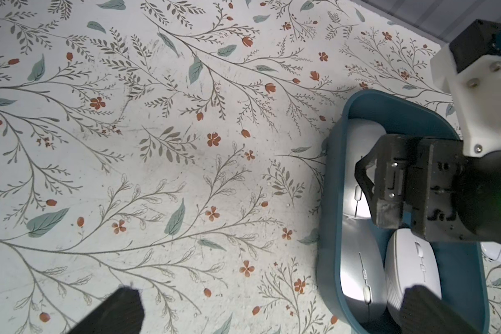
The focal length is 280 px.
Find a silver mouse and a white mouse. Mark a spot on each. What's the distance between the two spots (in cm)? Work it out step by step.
Silver mouse: pixel (363, 281), depth ~ 27.9 cm
White mouse: pixel (412, 267), depth ~ 29.8 cm
Gap across the image ~ 6.0 cm
Depth gap = 29.8 - 27.9 = 1.9 cm
Distance = sqrt(gap across the image**2 + depth gap**2) = sqrt(6.0**2 + 1.9**2) = 6.3 cm
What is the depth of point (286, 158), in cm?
33.5
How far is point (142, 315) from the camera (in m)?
0.100
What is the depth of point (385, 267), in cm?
30.4
